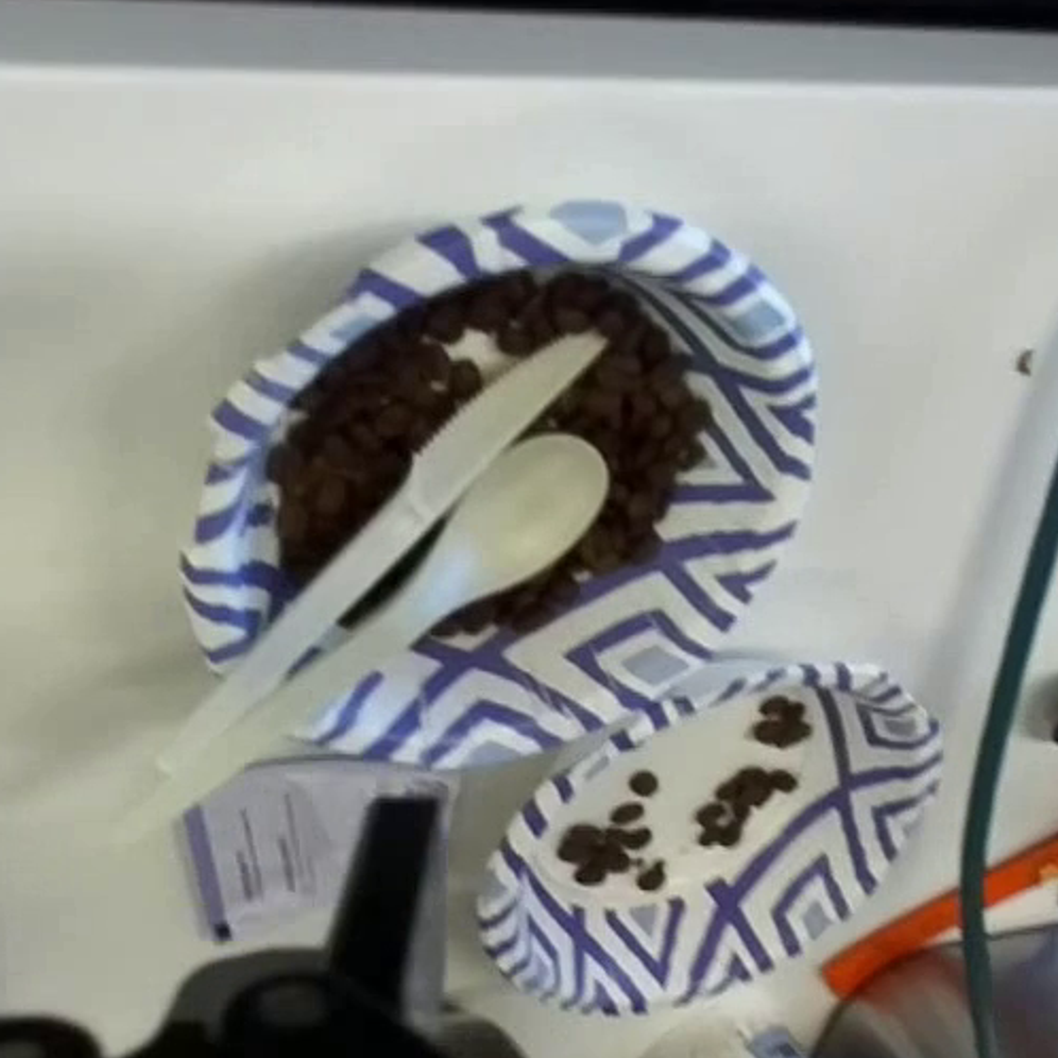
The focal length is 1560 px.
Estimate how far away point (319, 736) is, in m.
0.372
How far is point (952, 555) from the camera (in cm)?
47.0
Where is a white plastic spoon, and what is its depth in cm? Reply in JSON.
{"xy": [530, 506], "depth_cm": 37.6}
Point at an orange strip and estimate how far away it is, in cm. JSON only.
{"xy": [1042, 865], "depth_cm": 59.1}
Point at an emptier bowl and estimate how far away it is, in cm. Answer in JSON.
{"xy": [765, 889], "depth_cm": 52.0}
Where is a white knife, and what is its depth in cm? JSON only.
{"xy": [464, 440], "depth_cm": 35.3}
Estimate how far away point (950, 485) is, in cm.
44.7
